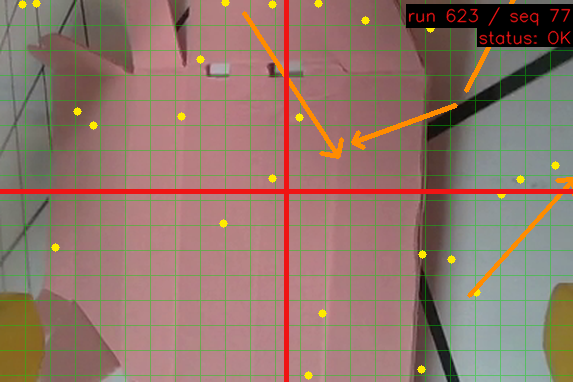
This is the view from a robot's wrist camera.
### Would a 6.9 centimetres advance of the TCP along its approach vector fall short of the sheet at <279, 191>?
yes

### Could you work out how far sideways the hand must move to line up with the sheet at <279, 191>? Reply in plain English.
The horizontal offset in the image from the tool tip to the sheet at <279, 191> is 0.2 centimetres to the left.

